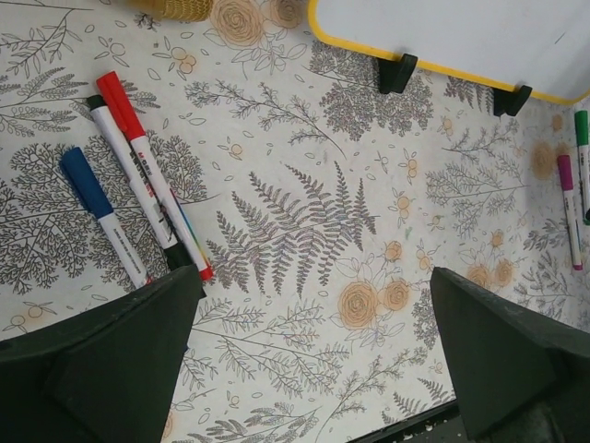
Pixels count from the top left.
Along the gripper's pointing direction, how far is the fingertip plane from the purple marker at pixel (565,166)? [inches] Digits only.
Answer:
10.7
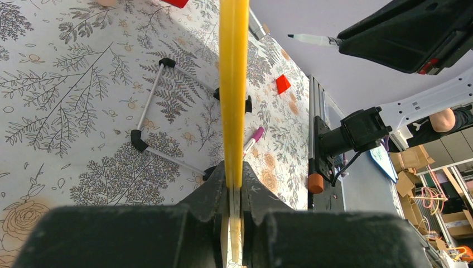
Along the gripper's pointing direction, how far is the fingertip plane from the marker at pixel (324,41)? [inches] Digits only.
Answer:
6.2
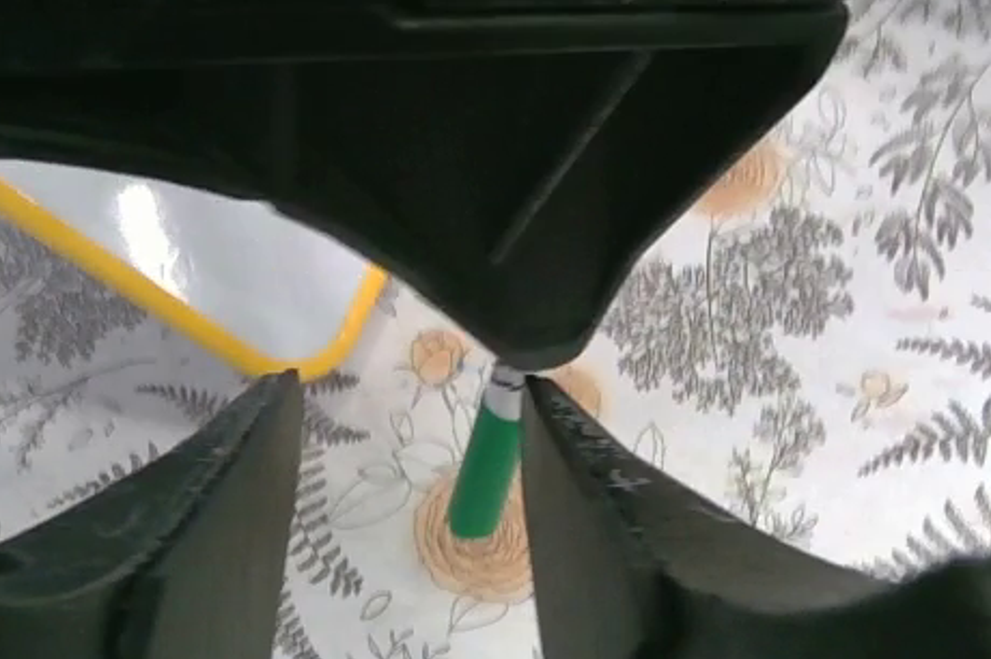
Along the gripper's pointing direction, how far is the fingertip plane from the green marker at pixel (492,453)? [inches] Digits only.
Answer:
0.5
